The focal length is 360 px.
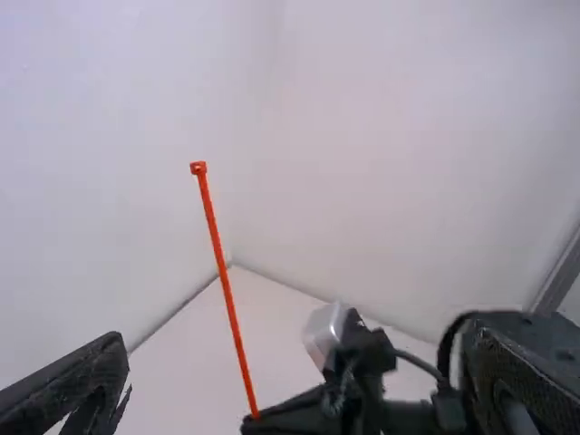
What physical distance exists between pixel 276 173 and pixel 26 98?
0.630m

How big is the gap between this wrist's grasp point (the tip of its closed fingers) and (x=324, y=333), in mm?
129

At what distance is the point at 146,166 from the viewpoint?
21.89 inches

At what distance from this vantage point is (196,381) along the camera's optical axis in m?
0.635

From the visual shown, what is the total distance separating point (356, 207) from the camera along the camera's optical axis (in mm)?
908

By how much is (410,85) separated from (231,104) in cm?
40.1

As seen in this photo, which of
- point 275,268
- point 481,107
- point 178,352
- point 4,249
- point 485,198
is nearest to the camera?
point 4,249

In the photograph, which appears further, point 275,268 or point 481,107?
point 275,268

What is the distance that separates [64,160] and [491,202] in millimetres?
823

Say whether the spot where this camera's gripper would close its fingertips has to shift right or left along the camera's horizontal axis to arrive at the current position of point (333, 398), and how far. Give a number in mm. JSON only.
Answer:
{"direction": "right", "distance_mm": 25}

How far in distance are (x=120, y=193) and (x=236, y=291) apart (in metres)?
0.482

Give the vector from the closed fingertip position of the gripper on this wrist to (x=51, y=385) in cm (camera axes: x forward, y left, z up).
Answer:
(-2.8, 4.7, 0.3)

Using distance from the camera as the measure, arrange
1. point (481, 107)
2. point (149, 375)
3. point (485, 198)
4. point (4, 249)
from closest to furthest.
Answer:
point (4, 249), point (149, 375), point (481, 107), point (485, 198)

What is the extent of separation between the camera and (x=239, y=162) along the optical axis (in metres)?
0.885

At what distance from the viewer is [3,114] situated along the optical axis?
0.338m

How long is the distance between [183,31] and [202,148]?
0.219 metres

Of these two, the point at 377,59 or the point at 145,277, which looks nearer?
the point at 145,277

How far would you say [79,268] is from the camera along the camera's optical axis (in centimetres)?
48.7

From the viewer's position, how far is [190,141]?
2.133ft

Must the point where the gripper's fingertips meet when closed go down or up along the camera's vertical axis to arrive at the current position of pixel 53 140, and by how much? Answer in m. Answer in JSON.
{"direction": "up", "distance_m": 0.125}

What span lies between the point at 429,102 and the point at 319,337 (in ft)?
2.364

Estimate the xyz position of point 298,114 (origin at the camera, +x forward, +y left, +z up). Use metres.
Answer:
(0.883, -0.002, 0.265)

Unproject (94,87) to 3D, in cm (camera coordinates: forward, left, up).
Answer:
(42.3, 24.5, 16.1)

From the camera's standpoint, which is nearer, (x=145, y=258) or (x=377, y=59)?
(x=145, y=258)

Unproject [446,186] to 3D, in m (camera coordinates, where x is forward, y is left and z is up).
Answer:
(0.829, -0.349, 0.081)

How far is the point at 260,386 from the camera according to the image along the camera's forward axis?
664mm

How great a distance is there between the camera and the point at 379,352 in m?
0.233
